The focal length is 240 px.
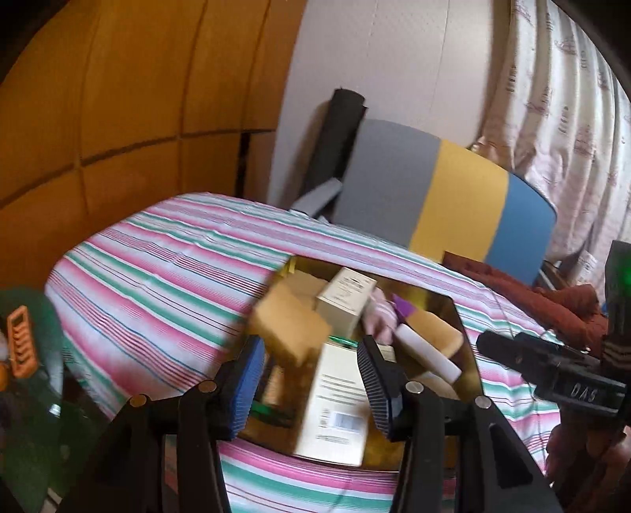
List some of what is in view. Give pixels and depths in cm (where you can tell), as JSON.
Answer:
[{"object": "blurred tan sponge", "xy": [290, 330], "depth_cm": 21.1}, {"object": "gold container", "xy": [430, 301], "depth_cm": 35.4}, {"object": "curtain", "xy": [552, 98]}, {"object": "dark red garment", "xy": [552, 299]}]

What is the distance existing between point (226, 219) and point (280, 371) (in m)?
0.41

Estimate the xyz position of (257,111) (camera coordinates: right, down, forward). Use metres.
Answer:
(-0.256, -0.794, 0.957)

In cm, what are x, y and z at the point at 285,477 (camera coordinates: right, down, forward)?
(-2.2, 17.8, 15.9)

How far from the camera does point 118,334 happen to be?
0.744 feet

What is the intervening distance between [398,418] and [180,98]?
873 millimetres

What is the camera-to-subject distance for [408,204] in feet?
3.10

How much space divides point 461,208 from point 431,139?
33.2 centimetres

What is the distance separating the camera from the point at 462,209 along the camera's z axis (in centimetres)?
87.2

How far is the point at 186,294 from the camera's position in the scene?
1.028 feet

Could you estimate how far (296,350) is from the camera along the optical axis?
206 millimetres

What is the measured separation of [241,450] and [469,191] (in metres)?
1.13

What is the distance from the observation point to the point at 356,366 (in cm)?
18.3

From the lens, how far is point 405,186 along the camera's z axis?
0.93 metres

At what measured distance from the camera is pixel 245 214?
55.5 cm

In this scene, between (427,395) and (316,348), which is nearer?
(427,395)

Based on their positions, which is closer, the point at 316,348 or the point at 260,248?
the point at 316,348

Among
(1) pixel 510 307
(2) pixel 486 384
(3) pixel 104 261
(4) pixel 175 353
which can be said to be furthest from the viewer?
(1) pixel 510 307
